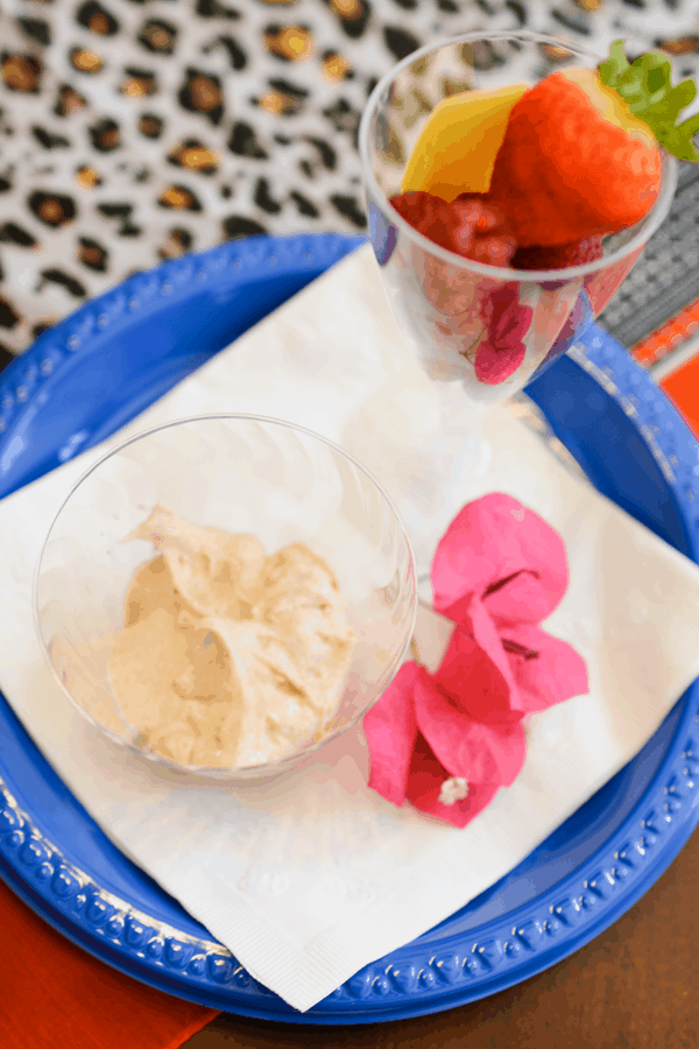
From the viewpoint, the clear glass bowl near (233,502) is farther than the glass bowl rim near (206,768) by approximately 5.5 centimeters.
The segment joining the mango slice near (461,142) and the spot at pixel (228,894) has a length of 15.9 centimeters.
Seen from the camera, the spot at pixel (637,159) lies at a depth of 20.9 centimeters.
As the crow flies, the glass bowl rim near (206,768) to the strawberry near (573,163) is 13.2 centimeters.
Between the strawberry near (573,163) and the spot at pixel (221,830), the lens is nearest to the strawberry near (573,163).
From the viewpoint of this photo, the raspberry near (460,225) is 21.8 centimeters away.
